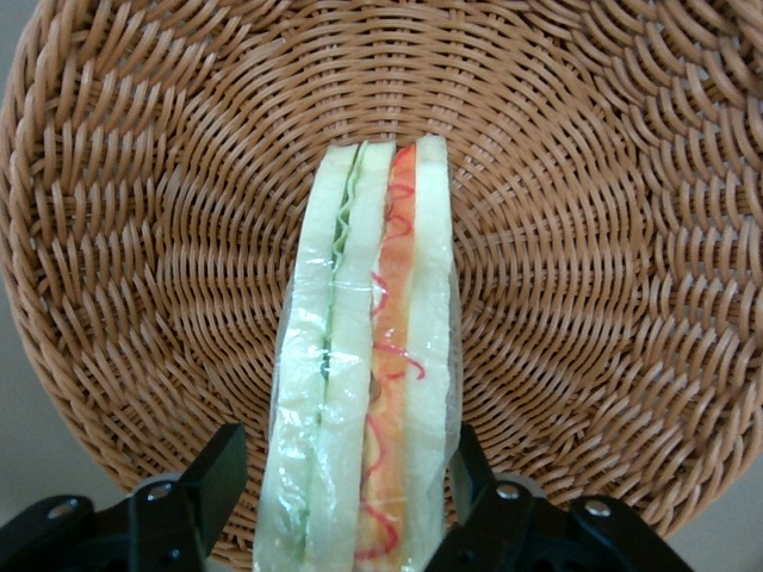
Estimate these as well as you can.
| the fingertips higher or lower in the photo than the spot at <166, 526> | higher |
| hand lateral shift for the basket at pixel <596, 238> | right by 10.1 cm |
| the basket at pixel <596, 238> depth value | 19.3 cm |
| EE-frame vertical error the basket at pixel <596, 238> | up by 6.9 cm |
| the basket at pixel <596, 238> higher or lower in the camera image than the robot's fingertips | higher |
